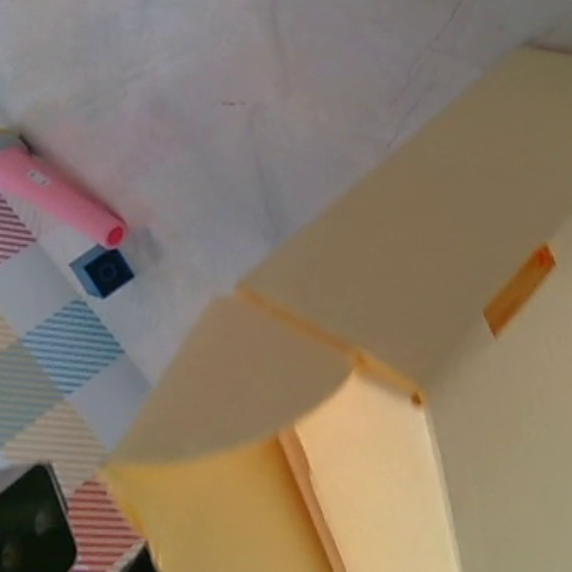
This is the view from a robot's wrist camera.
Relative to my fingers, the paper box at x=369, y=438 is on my right.
